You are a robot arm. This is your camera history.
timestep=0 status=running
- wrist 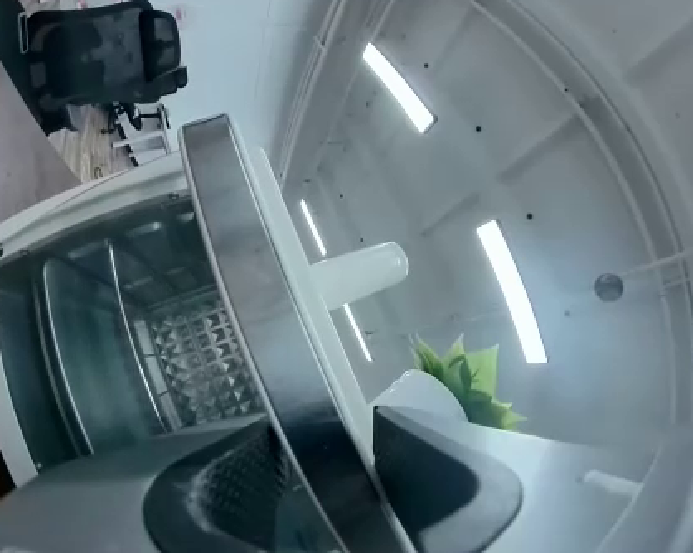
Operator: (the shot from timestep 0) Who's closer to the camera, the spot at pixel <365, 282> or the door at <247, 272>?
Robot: The door at <247, 272>.
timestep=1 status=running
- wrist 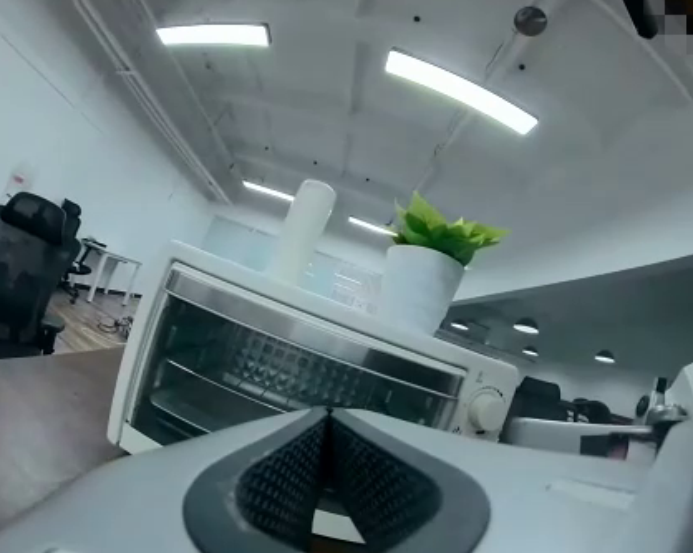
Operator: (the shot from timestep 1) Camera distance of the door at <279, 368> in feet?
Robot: Around 0.8 feet.
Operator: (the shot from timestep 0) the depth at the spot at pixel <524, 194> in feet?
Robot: Around 7.2 feet.
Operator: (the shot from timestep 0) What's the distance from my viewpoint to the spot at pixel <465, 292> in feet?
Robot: Around 10.4 feet.
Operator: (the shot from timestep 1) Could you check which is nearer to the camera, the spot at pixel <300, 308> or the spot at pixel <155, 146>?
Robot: The spot at pixel <300, 308>.
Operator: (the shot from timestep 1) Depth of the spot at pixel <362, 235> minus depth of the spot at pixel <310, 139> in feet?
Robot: Around 4.6 feet.
